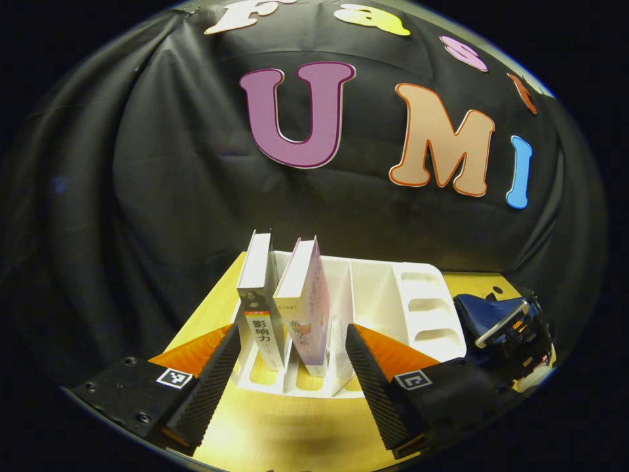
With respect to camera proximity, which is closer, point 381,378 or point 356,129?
point 381,378

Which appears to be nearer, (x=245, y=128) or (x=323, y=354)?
(x=323, y=354)

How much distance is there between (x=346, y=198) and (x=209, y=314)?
453mm

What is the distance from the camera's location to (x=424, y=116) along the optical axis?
357mm

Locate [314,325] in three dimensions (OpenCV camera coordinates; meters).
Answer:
(0.002, 0.132, 0.251)

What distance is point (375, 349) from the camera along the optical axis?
10.4 cm

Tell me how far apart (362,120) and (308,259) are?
35.8 centimetres

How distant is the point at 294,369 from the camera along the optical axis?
12.20 inches

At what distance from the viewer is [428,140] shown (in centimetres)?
38.9

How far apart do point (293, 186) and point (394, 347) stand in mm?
456

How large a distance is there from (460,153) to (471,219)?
231 millimetres

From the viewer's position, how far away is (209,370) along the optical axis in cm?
7.3

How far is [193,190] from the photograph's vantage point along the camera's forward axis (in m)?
0.473

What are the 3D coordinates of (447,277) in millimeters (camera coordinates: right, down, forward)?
(461, 157, 604)

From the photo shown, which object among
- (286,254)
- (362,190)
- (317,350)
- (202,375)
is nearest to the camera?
(202,375)

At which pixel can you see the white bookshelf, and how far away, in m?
[401,301], 0.292 m

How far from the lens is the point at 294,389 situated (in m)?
0.271

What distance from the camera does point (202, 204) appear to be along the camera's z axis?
504mm
